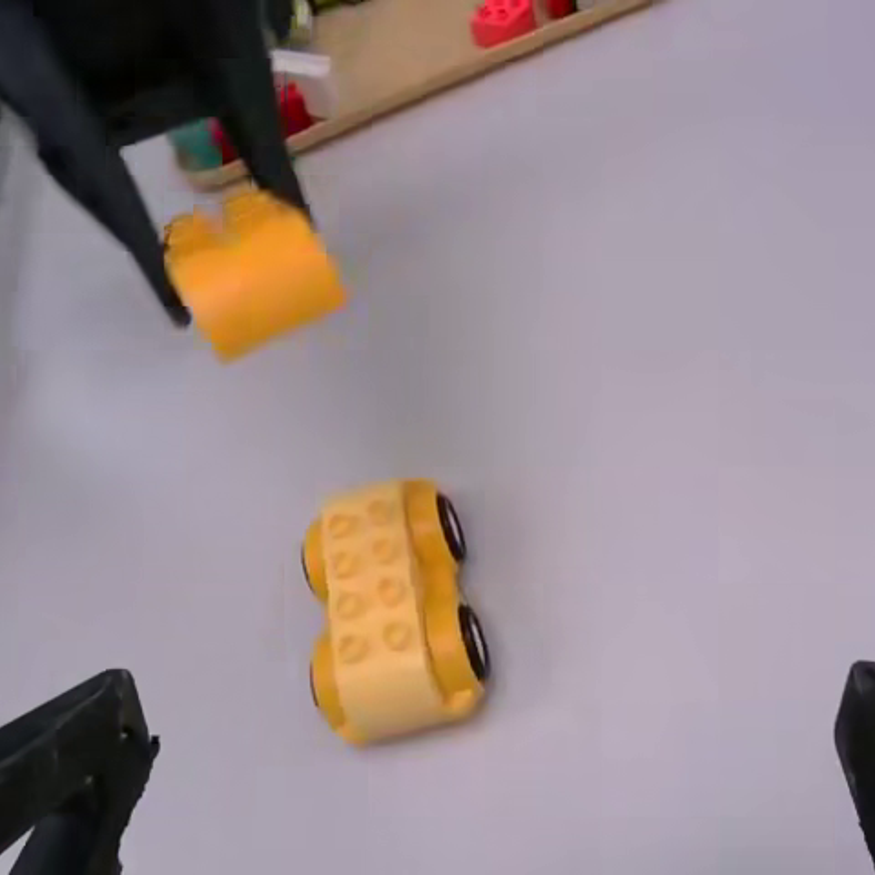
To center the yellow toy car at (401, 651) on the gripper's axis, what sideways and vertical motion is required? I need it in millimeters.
left 30 millimeters; down 93 millimeters
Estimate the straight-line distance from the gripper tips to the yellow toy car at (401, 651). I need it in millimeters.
approximately 151 millimeters
